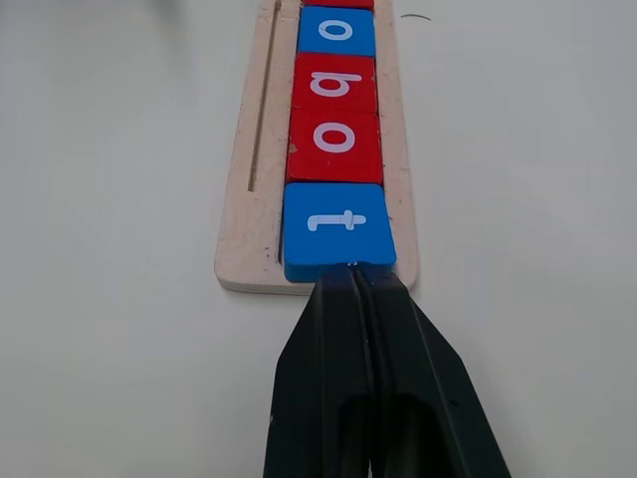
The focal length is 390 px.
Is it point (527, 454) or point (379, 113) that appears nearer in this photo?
point (527, 454)

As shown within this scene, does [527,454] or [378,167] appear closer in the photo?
[527,454]

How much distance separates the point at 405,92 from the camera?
0.517 feet

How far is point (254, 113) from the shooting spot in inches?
5.58

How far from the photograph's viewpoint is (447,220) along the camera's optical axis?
13.0cm

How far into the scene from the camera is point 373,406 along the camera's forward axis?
0.060 meters

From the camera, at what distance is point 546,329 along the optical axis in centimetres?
11.6

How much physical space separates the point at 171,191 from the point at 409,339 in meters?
0.094

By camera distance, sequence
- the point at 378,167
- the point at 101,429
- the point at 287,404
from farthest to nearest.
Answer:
1. the point at 378,167
2. the point at 101,429
3. the point at 287,404

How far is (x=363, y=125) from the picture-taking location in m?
0.138

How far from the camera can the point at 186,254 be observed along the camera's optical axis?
0.118 meters

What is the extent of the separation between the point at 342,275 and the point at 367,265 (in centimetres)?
1.3

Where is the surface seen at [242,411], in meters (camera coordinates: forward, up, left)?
(0.100, -0.044, 0.018)

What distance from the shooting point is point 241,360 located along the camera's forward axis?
0.106 metres

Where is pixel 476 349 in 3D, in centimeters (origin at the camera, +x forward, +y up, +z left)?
(11.1, -3.1, -4.6)

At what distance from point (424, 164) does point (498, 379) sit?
0.243 ft

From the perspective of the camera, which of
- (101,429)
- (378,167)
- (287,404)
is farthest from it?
(378,167)

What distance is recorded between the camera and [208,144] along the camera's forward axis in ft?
0.450

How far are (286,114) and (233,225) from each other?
49 mm

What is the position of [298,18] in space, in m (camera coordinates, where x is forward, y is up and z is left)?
(0.168, 0.096, 0.007)

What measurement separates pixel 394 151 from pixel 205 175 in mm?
66

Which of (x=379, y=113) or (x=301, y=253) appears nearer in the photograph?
(x=301, y=253)

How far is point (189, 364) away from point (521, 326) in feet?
0.314
